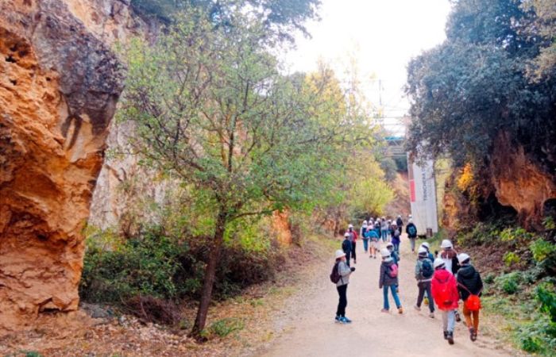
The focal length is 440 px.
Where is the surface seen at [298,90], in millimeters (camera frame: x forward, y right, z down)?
(9766, 452, -1978)

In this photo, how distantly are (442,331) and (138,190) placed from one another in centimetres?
983

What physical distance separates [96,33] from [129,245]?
18.5 ft

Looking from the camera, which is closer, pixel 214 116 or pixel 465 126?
pixel 214 116

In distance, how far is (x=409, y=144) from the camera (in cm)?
1733

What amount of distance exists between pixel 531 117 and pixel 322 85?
23.3ft

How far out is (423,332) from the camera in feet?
28.3

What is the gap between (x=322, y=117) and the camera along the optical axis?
9.67 metres

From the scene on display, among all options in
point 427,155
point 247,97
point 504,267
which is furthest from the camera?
point 427,155

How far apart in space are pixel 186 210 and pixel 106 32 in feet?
24.2

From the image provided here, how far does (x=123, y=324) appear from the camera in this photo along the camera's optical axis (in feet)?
29.3

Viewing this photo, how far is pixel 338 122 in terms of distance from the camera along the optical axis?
10.0 m

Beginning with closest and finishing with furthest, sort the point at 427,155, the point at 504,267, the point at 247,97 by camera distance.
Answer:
1. the point at 247,97
2. the point at 504,267
3. the point at 427,155

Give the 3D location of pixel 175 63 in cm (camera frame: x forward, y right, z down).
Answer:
(890, -208, -235)

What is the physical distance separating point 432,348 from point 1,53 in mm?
8809

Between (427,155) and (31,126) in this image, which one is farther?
(427,155)

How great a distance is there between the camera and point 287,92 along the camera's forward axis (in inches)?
361

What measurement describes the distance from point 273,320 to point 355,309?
211 centimetres

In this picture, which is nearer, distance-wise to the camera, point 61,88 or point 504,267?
point 61,88

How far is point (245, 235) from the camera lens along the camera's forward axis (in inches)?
507

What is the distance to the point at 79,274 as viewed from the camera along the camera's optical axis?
864 cm

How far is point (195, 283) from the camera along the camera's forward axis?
12.5 m

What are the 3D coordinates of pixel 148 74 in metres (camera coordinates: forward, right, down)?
(8.52, -2.51, -2.03)
